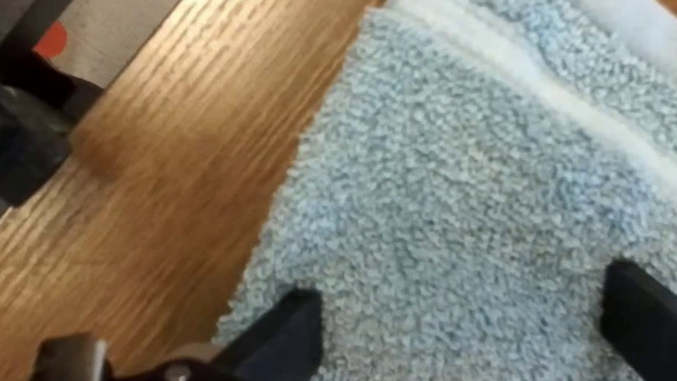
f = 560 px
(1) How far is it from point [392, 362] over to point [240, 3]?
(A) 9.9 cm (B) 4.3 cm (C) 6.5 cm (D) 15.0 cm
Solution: (A) 9.9 cm
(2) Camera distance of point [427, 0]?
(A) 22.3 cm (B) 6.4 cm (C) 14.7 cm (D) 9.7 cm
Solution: (C) 14.7 cm
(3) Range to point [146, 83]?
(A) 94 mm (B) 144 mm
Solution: (B) 144 mm
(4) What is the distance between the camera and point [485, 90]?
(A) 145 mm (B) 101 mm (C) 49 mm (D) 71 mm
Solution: (A) 145 mm
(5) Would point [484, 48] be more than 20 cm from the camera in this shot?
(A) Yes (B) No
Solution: (B) No
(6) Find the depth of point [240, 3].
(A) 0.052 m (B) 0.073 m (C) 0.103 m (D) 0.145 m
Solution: (D) 0.145 m
